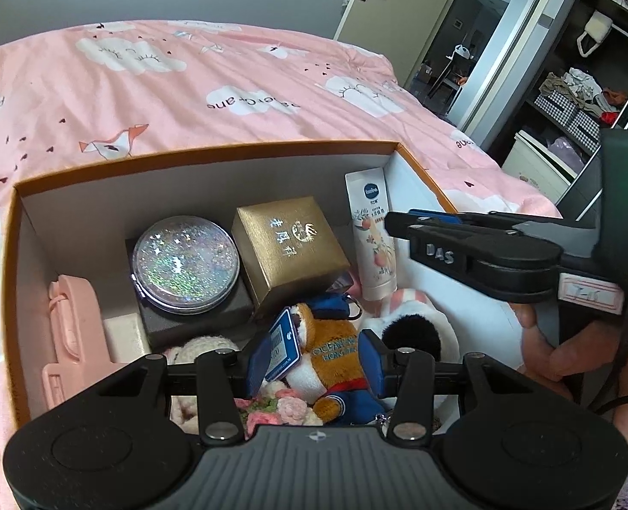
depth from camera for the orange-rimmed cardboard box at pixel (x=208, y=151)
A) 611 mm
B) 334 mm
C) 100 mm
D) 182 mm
D
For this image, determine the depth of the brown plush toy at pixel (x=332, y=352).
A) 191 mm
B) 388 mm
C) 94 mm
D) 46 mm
A
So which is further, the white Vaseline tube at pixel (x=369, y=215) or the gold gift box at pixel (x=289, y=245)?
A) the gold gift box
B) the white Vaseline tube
B
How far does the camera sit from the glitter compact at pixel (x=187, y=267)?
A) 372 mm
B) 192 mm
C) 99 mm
B
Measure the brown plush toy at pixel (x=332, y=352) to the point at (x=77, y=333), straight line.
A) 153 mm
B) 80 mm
A
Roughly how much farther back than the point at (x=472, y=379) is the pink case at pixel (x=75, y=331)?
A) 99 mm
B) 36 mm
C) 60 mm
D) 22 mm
C
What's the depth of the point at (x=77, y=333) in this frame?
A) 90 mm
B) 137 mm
B
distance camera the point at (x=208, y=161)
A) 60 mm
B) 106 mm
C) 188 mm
C
